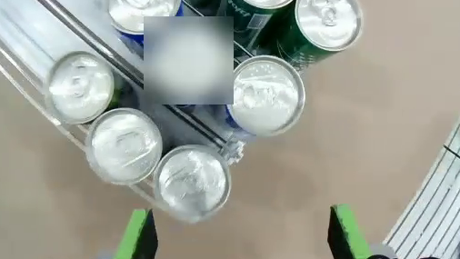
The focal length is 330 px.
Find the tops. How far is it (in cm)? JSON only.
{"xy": [268, 94], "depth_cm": 21.0}
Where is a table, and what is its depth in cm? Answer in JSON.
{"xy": [387, 9], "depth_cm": 38.4}
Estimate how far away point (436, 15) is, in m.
0.397
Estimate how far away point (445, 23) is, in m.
0.400
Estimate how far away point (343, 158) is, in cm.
36.6
